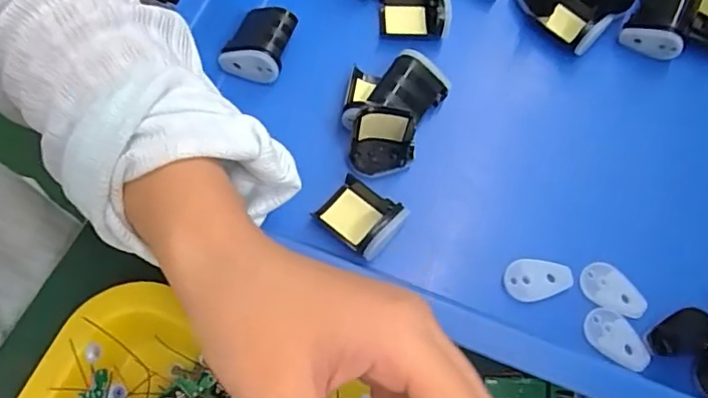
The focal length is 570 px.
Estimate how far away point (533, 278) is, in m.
0.30
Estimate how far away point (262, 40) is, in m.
0.32
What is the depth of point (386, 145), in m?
0.29
